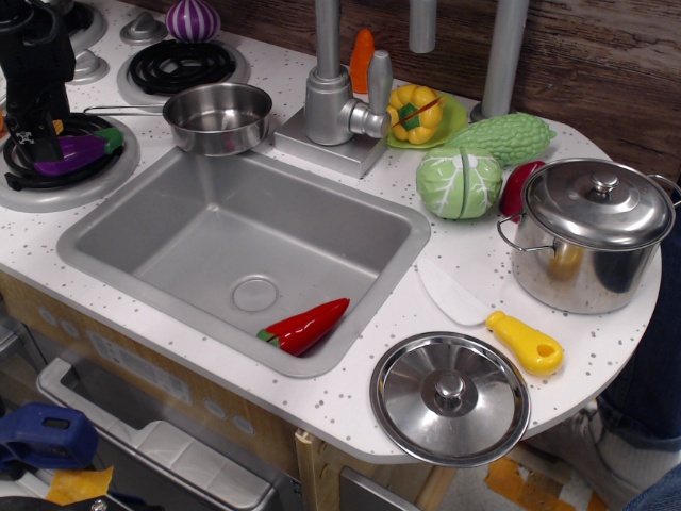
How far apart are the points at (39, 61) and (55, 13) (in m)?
0.036
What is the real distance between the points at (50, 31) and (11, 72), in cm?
4.8
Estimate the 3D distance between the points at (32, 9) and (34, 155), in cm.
11.0
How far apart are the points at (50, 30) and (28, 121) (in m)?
0.068
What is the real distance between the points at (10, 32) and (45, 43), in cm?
2.3
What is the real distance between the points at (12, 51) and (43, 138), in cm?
6.3
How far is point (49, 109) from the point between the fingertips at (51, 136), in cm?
2.9
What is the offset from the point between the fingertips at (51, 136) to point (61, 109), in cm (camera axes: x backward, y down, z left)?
-1.4, -2.6, -0.2
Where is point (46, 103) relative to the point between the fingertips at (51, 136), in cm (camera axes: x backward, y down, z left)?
-0.8, -2.9, 0.8
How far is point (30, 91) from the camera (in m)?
0.467
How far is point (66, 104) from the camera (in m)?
0.543
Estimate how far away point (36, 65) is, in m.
0.467
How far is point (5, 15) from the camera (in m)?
0.439
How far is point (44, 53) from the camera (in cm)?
46.1
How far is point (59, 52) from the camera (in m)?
0.462
